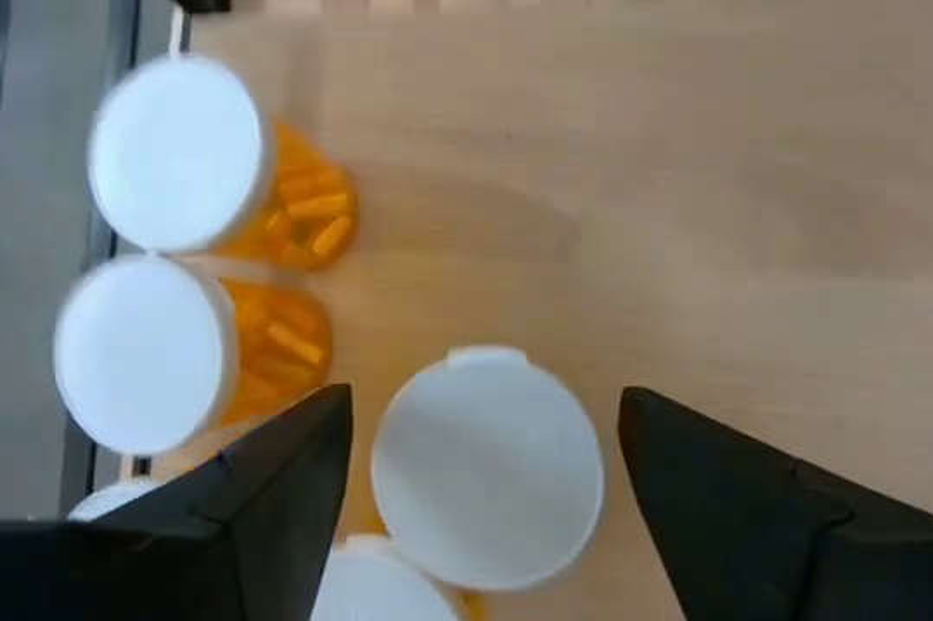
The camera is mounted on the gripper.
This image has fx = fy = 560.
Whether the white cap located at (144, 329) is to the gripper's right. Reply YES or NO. NO
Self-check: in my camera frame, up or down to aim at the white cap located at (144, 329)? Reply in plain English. To point straight at the white cap located at (144, 329), the robot's hand shifts in its camera picture up.
